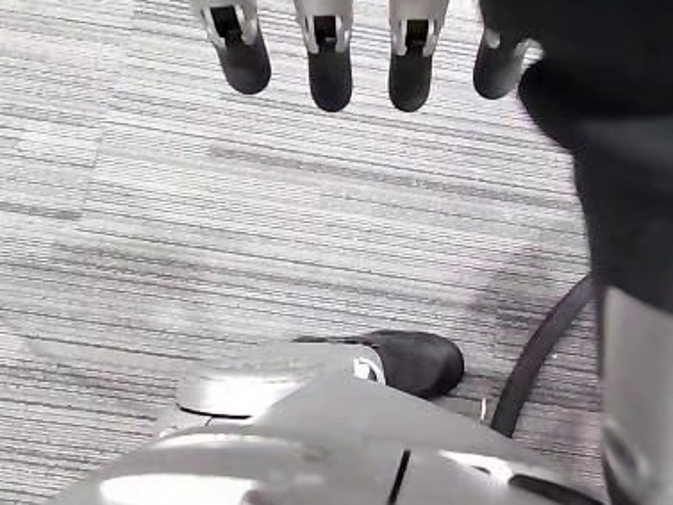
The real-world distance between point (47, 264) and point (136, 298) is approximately 10.6 cm.
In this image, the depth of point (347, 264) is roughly 62.5 cm.
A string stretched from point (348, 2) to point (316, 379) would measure 15.7 cm.
